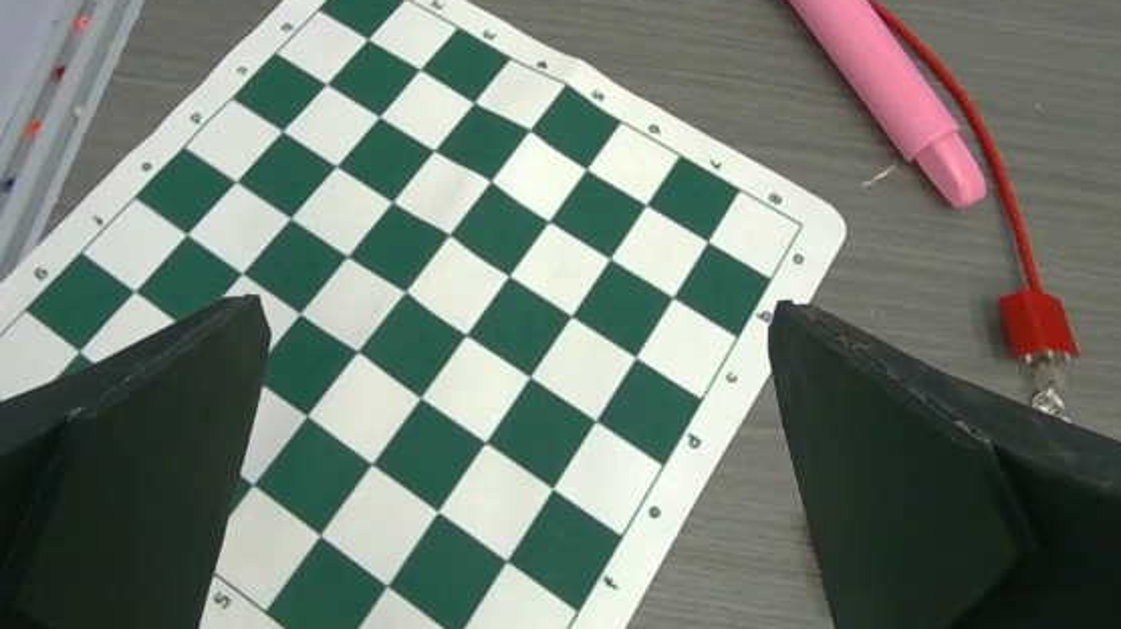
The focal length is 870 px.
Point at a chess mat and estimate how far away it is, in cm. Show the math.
Pixel: (484, 255)
Endpoints: (98, 186), (682, 520)
Span in the image = sqrt((682 - 98)^2 + (520 - 186)^2) = 673 px
Real span ≈ 33.5 cm
Depth = focal length * real span / span in the image = 870 * 33.5 / 673 = 43.3 cm
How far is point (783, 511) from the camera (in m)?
0.394
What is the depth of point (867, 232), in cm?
45.7
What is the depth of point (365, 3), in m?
0.507
